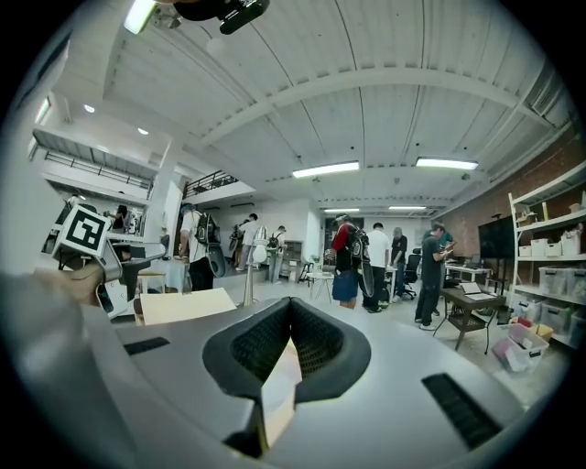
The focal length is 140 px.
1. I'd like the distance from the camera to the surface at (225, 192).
Somewhere near 4511mm.
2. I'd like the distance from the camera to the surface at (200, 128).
Somewhere near 1745mm.
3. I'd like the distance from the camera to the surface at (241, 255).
Somewhere near 3913mm.
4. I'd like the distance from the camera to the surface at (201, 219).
Somewhere near 1640mm.
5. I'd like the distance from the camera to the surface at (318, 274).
Somewhere near 2142mm.
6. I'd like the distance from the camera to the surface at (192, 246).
Somewhere near 1558mm.
